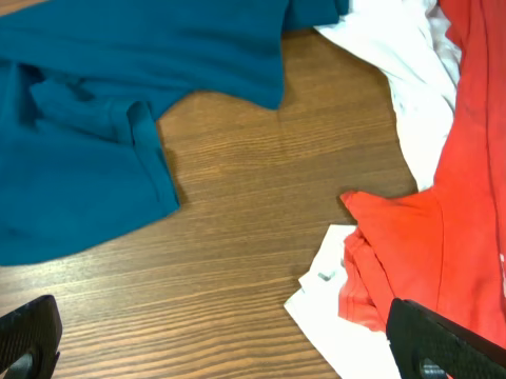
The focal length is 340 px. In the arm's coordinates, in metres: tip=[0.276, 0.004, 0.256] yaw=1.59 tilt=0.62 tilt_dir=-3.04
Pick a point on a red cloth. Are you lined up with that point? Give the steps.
Red cloth: pixel (434, 243)
Where the gripper would land if lowered vertically: (247, 270)
Offset right in the image ≈ 0.184 m
Offset up in the image ≈ 0.027 m
Image right, in the arm's axes = (cos(yaw), sin(yaw)) = (cos(1.59), sin(1.59)) = (-0.019, 1.000)
Image up, in the arm's axes = (-sin(yaw), cos(yaw)) = (-1.000, -0.019)
Move = offset right × image right + offset up × image up = 0.184 × (-0.019, 1.000) + 0.027 × (-1.000, -0.019) = (-0.030, 0.183) m
Target = tip + move = (0.276, 0.004) + (-0.030, 0.183) = (0.246, 0.187) m
Length of the move = √((-0.030)² + 0.183²) = 0.185 m
Lined up (within 0.02 m)? 0.185 ≥ 0.02, so no
